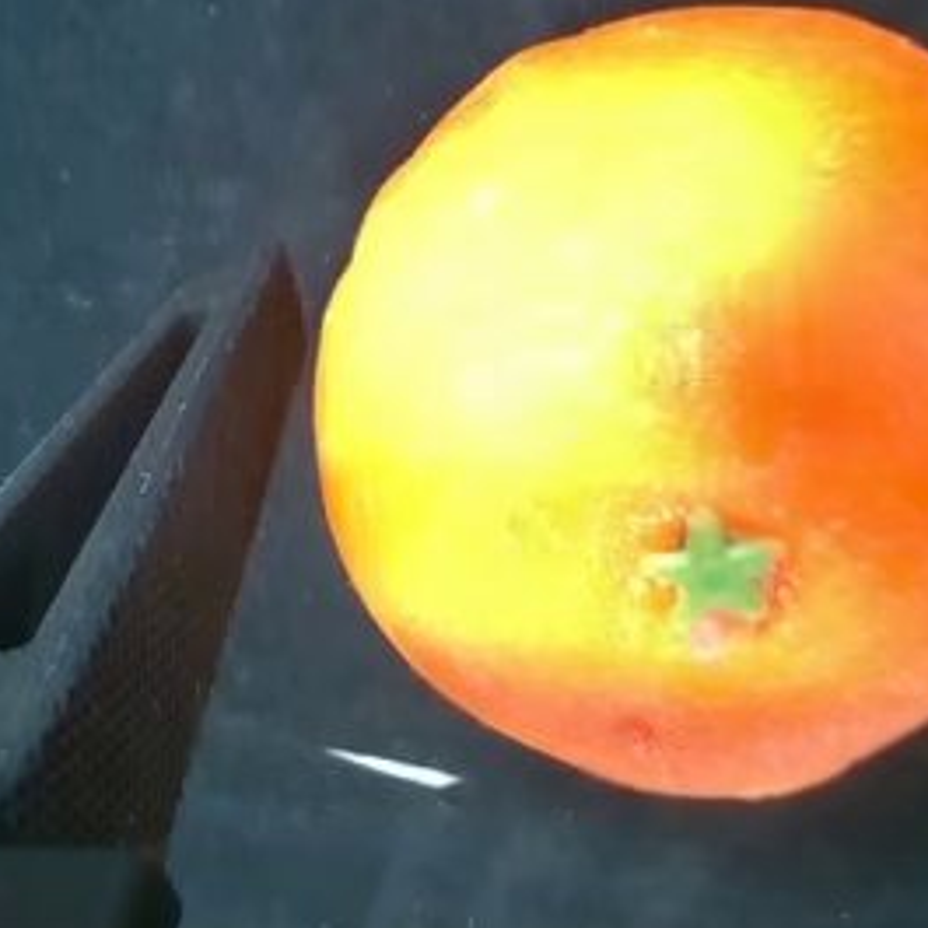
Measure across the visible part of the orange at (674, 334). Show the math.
True size ≈ 6.6 cm
Edge pixels: (516, 60), (904, 733)
Apparent size = √((904 - 516)² + (733 - 60)²) = 777 px
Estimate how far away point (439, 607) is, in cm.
9.2
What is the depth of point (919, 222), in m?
0.082
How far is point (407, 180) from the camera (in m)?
0.094
